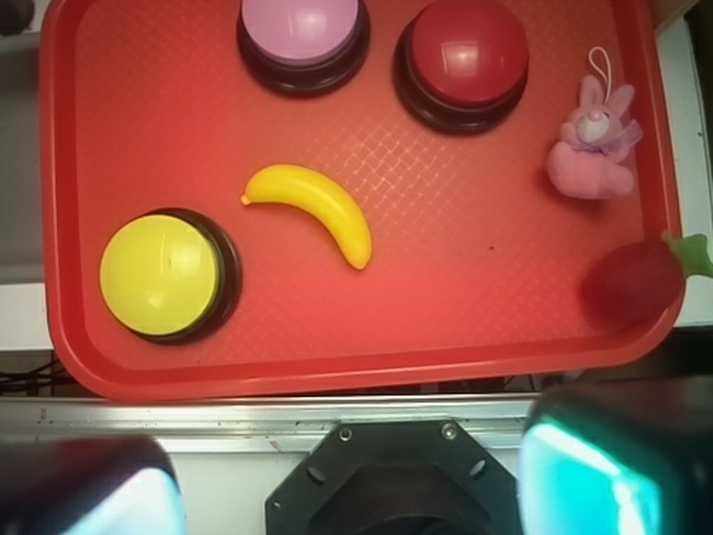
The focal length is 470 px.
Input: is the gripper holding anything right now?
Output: no, the gripper is open and isn't holding anything.
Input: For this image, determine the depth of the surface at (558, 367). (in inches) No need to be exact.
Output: Roughly 11 in
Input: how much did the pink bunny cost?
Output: can't tell from the photo
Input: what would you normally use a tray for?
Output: it's normally used for carrying or holding things like food and dishes.
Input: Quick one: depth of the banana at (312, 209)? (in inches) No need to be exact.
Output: Roughly 11 in
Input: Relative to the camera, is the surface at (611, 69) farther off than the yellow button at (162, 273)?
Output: Yes
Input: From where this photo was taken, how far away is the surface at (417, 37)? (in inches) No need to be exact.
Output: Roughly 11 in
